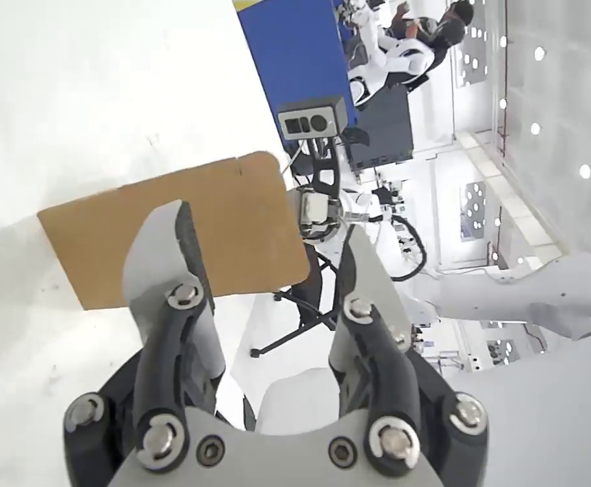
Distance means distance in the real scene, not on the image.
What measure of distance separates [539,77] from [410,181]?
266.1 centimetres

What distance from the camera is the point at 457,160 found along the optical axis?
6.136 meters

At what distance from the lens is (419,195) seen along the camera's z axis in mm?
6543

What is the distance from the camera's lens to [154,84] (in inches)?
13.02

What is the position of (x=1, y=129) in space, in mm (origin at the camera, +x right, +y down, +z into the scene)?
(-191, -74, 180)

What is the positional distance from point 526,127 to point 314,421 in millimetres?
7028

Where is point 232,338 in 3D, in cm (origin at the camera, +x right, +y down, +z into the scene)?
(-8.4, 12.8, 41.8)

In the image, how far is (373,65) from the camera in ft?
7.468

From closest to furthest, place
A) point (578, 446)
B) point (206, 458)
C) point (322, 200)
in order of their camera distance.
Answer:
point (206, 458) → point (322, 200) → point (578, 446)

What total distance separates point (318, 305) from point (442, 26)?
2071 millimetres

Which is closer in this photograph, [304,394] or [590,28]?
[304,394]

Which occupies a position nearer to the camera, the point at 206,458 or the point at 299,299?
the point at 206,458

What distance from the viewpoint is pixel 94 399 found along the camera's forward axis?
6.6 cm

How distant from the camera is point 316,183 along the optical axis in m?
0.371

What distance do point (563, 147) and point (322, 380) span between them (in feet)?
20.316

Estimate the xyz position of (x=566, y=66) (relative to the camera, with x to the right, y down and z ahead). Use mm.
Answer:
(3971, -2581, 4429)

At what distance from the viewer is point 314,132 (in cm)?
31.6

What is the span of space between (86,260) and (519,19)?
24.814 feet

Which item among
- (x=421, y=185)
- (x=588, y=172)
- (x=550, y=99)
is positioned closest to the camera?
(x=588, y=172)

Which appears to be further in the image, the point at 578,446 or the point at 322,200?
the point at 578,446

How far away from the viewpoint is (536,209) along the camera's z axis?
5623 mm

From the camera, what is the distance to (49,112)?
0.213 meters

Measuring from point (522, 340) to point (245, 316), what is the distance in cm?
705.4
